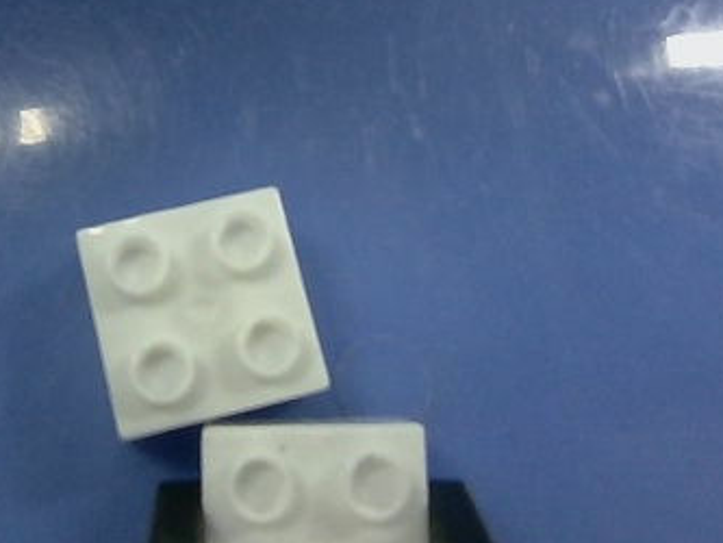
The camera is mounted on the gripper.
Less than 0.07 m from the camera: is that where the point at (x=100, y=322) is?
No
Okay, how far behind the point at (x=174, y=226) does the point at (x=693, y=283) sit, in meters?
0.036
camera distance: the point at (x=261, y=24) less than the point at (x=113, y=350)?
No
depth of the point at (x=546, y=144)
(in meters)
0.188
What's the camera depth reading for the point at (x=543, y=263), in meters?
0.183
